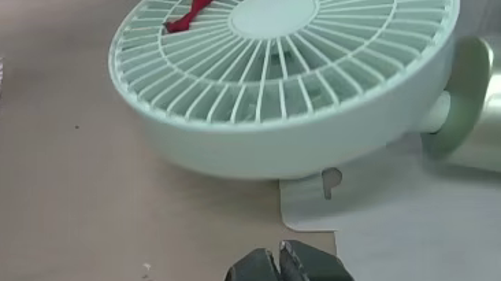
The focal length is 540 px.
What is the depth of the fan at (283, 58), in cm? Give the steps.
Real size ≈ 12.2 cm
Endpoints: (132, 106), (459, 4)
Size in pixels = sqrt((459 - 132)^2 + (106 - 4)^2) = 343 px
Depth = focal length * real size / size in pixels = 540 * 12.2 / 343 = 19.2 cm
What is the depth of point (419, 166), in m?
0.256
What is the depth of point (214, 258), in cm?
23.4
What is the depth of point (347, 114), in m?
0.175
